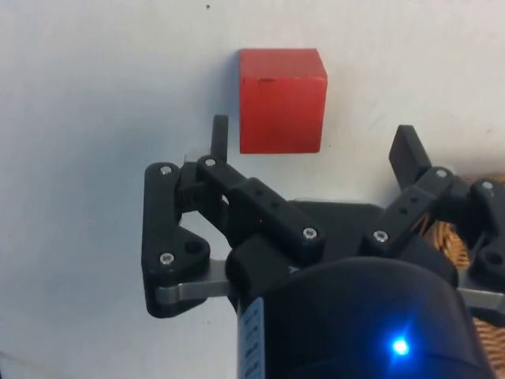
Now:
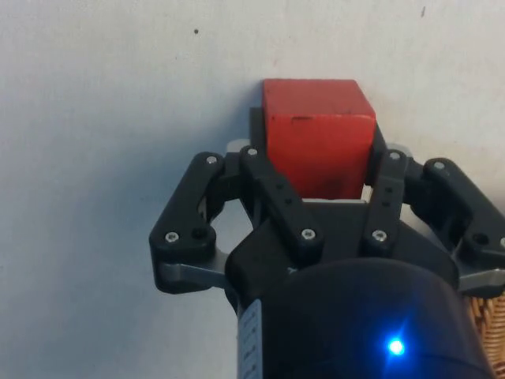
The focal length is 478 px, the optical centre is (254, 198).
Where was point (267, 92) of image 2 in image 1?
[241, 59]
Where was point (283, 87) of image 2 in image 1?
[256, 55]
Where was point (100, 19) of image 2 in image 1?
out of view
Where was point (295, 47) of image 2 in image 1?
[267, 22]
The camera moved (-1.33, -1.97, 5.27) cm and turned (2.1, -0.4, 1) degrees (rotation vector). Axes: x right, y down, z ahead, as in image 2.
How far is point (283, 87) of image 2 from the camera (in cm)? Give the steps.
Same point in image 1: (256, 55)
Lens distortion: small
Corrected for the turn = (256, 55) rotated by (-2.1, 0.4, -1) degrees = (257, 74)
Disparity in x = 257 − 283 = -26 px
Pixels from centre = 257 − 254 = 3 px
Depth = (focal length × move right − pixels from centre × move ahead) ÷ disparity = (478 × (-1.33) − 3 × 5.27) ÷ (-26) = (-635.74 − 15.81) ÷ (-26) = -651.55 ÷ (-26) = 25.1 cm
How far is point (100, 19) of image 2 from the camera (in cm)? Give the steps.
Same point in image 1: out of view, so can't triangulate
Depth by eye ≈ 23.6 cm
